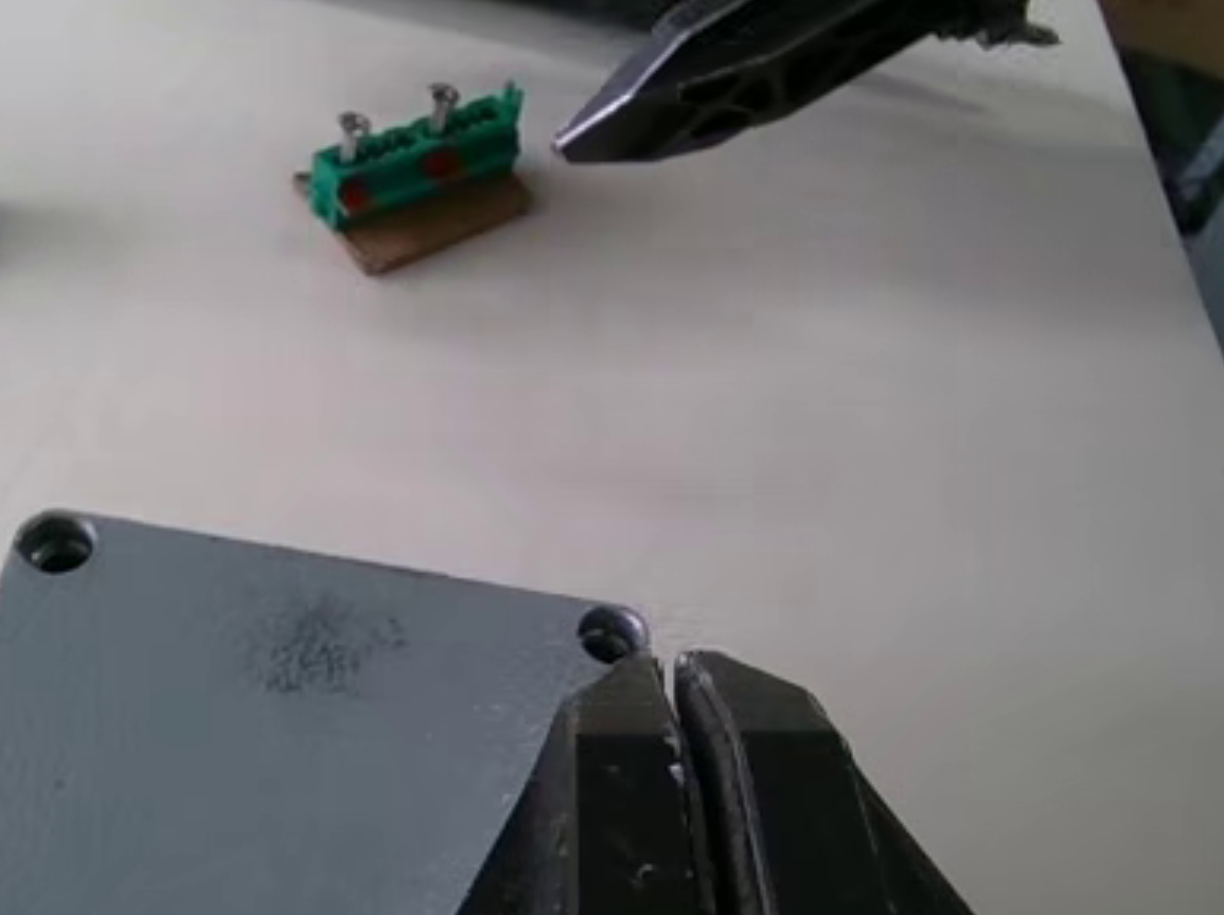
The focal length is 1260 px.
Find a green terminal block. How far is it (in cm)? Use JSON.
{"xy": [376, 173], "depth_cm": 23.9}
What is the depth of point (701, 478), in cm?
23.3
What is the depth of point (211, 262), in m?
0.24
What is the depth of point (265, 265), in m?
0.24
